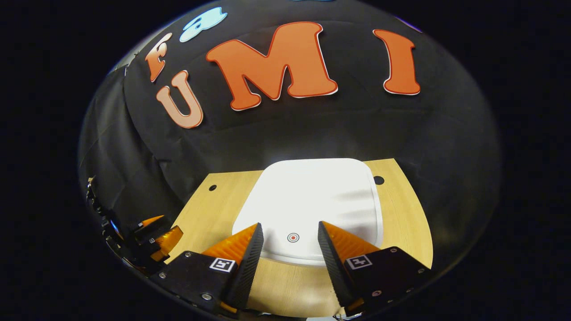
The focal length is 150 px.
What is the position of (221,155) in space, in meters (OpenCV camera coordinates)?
(-0.328, -0.050, 0.667)

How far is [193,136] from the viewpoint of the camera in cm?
58.1

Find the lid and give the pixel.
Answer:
[312,200]

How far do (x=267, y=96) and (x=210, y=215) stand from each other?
0.624 metres

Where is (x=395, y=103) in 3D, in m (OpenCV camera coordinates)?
(0.358, -0.226, 0.327)

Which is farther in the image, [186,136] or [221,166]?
[221,166]

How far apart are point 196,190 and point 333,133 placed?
82.4cm

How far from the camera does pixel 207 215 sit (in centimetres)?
57.7

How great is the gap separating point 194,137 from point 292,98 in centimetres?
51.7

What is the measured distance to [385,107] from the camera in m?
0.352

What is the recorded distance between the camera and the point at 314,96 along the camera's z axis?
377 millimetres

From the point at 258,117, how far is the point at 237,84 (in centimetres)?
14.9

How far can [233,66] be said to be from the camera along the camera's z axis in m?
0.306

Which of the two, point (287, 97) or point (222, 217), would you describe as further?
point (222, 217)

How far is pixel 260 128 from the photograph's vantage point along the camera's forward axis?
503 millimetres

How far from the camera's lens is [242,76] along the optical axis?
1.109ft

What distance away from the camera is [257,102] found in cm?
41.2
